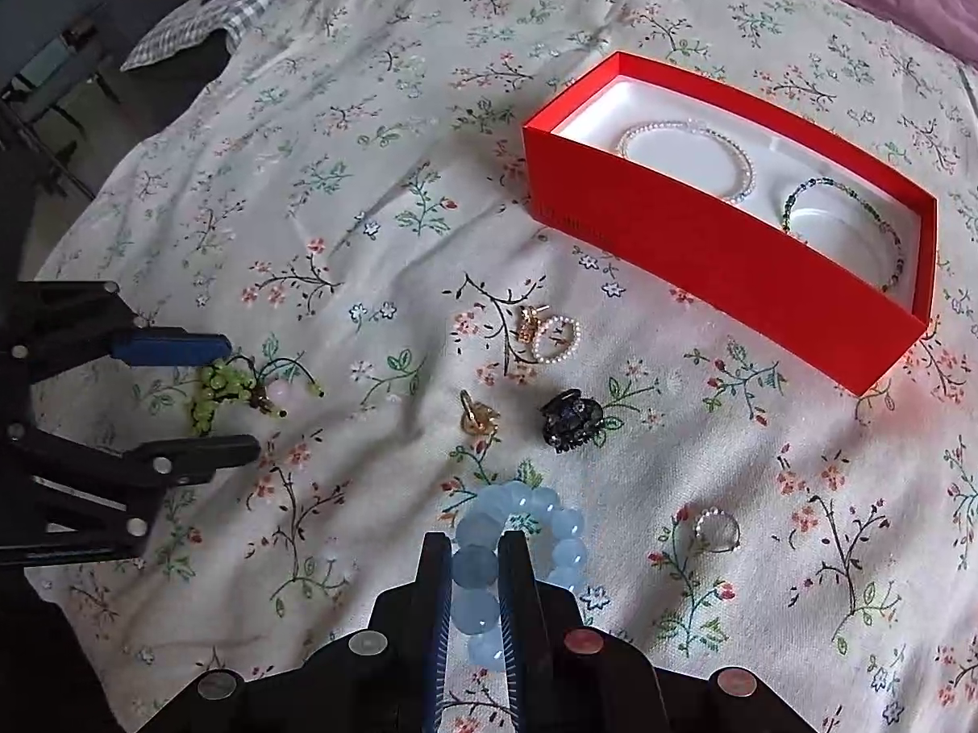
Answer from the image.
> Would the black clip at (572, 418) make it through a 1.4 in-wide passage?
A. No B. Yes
B.
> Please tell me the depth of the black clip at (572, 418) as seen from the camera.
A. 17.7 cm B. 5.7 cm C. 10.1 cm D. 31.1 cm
A.
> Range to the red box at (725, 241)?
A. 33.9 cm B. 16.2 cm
B.
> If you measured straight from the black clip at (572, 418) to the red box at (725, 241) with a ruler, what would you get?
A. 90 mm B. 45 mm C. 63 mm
A.
